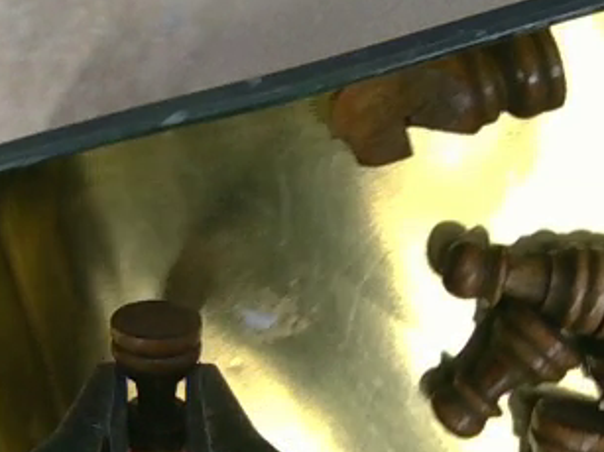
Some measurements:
1. For this image, determine the depth of the surface at (34, 160). Give it in cm. Reply in plain English.
The surface at (34, 160) appears at a camera distance of 11.4 cm.
2. Camera distance of the surface at (115, 423) (cm)? Reply in plain English.
Looking through the camera, the surface at (115, 423) is about 11.0 cm away.
3. Range to the surface at (317, 423) (cm)? Reply in plain English.
From where the picture was taken, the surface at (317, 423) is about 17.6 cm away.
4. Quick check: how far is the surface at (34, 160) from the surface at (122, 274) (cm)? Reply in plain English.
The real-world distance between the surface at (34, 160) and the surface at (122, 274) is approximately 6.0 cm.
5. How far does the surface at (465, 378) sit from the surface at (115, 423) (cm)? Reply in plain English.
The straight-line distance between the surface at (115, 423) and the surface at (465, 378) is 7.9 cm.
6. i need the depth for the surface at (601, 283)
Give it in cm. Reply in plain English.
In camera coordinates, the surface at (601, 283) has a depth of 15.7 cm.
